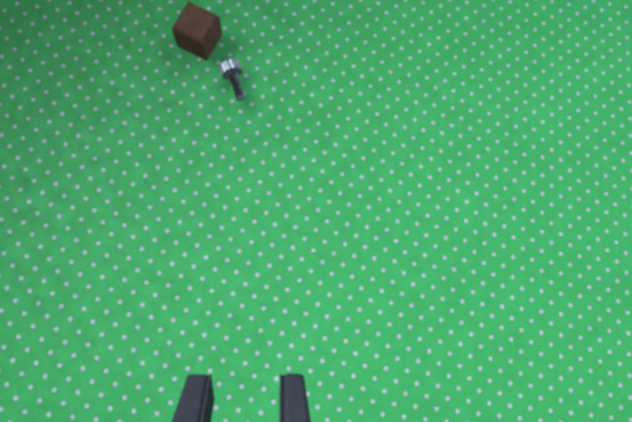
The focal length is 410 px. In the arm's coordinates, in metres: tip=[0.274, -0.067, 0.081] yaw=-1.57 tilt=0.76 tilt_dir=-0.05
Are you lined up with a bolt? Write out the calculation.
Bolt: pixel (232, 75)
Spot straight below the gripper: (254, 337)
Gap right in the image ≈ -0.017 m
Gap up in the image ≈ 0.164 m
Image right, in the arm's axes = (cos(yaw), sin(yaw)) = (cos(-1.57), sin(-1.57)) = (0.001, -1.000)
Image up, in the arm's axes = (-sin(yaw), cos(yaw)) = (1.000, 0.001)
Move = gap right × image right + gap up × image up = -0.017 × (0.001, -1.000) + 0.164 × (1.000, 0.001) = (0.164, 0.017) m
Goal = tip + move = (0.274, -0.067) + (0.164, 0.017) = (0.438, -0.050) m
Length of the move = √(0.164² + 0.017²) = 0.165 m
Lined up (within 0.02 m)? 0.165 ≥ 0.02, so no
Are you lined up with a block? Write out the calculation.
Block: pixel (196, 30)
Spot straight below the gripper: (254, 337)
Gap right in the image ≈ -0.039 m
Gap up in the image ≈ 0.186 m
Image right, in the arm's axes = (cos(yaw), sin(yaw)) = (cos(-1.57), sin(-1.57)) = (0.001, -1.000)
Image up, in the arm's axes = (-sin(yaw), cos(yaw)) = (1.000, 0.001)
Move = gap right × image right + gap up × image up = -0.039 × (0.001, -1.000) + 0.186 × (1.000, 0.001) = (0.186, 0.039) m
Goal = tip + move = (0.274, -0.067) + (0.186, 0.039) = (0.460, -0.028) m
Length of the move = √(0.186² + 0.039²) = 0.190 m
Lined up (within 0.02 m)? 0.190 ≥ 0.02, so no
